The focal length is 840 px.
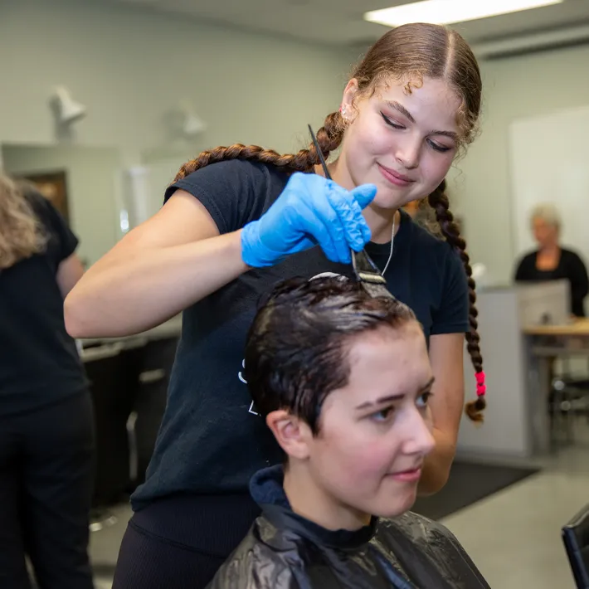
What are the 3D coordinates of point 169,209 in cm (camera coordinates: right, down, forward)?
(-16, -11, 104)

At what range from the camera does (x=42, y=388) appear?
2.08 meters

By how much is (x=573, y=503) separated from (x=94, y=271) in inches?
128

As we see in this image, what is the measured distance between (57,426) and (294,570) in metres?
1.22

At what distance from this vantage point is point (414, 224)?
1.28m

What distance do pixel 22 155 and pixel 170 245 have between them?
138 inches

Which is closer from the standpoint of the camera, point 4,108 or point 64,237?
point 64,237

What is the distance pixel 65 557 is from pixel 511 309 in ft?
9.68

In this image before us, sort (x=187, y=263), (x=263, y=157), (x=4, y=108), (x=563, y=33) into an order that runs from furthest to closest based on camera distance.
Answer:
1. (x=563, y=33)
2. (x=4, y=108)
3. (x=263, y=157)
4. (x=187, y=263)

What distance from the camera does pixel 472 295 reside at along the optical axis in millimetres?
1459

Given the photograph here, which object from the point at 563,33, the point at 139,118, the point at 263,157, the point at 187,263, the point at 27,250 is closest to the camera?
the point at 187,263

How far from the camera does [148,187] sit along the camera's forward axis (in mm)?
4855

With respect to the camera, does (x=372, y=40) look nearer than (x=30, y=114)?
No

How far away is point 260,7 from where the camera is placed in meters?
5.08

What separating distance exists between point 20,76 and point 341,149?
3.50 meters

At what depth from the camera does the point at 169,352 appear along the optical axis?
3.78 metres

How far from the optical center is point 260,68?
575 cm

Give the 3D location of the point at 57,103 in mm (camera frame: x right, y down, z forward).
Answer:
(-1233, -996, 4355)

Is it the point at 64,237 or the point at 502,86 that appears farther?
the point at 502,86

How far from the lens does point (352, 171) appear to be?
112 cm

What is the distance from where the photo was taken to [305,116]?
6180mm

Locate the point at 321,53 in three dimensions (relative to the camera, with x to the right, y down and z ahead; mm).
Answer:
(202, -1807, 6273)

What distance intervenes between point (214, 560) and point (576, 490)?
10.4ft
